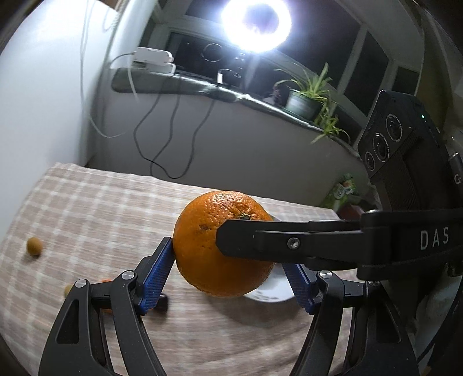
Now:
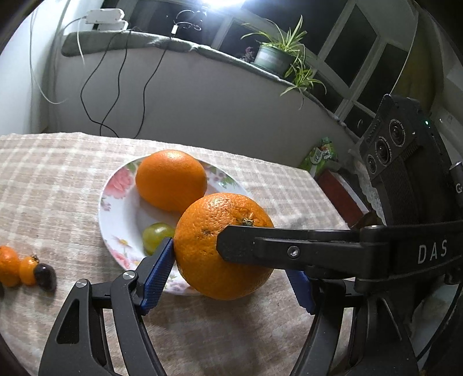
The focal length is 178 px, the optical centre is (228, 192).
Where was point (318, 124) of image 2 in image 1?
[341, 163]
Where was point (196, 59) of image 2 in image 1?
[241, 109]
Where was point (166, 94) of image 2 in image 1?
[213, 139]
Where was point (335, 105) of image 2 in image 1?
[354, 135]
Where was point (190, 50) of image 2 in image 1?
[235, 101]
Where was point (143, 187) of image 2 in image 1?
hidden
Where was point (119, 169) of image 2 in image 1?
hidden
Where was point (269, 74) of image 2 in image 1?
[301, 122]
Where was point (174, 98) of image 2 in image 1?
[221, 144]
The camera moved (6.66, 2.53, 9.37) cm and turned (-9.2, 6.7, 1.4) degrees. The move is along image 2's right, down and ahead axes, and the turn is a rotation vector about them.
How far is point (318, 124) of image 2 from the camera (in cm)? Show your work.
Same point in image 1: (341, 163)
Lens distortion: too large to triangulate
Depth by eye: about 74.5 cm
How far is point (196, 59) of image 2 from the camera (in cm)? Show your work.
Same point in image 1: (241, 109)
Lens distortion: too large to triangulate
Depth by eye: about 41.3 cm
